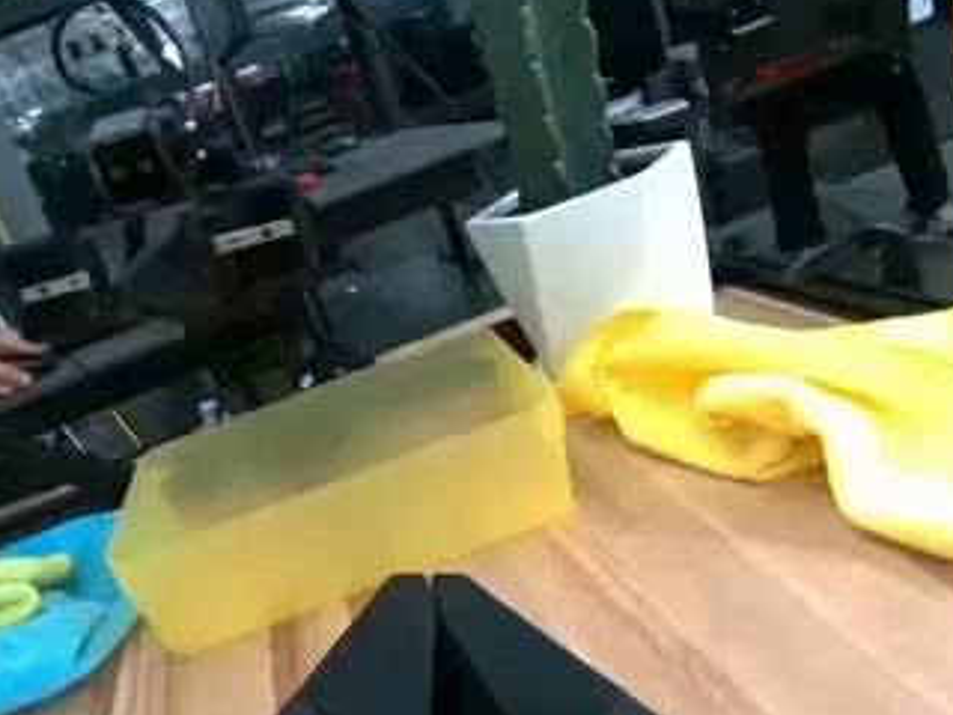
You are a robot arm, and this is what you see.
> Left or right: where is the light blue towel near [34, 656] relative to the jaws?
left
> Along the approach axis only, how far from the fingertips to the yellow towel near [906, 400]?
around 12.8 inches
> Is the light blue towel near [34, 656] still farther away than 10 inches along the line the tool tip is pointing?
yes
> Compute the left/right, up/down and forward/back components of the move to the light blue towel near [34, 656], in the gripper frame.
left 6.8 inches, down 8.8 inches and forward 13.4 inches
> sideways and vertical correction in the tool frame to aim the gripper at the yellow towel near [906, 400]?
right 9.6 inches and down 3.1 inches
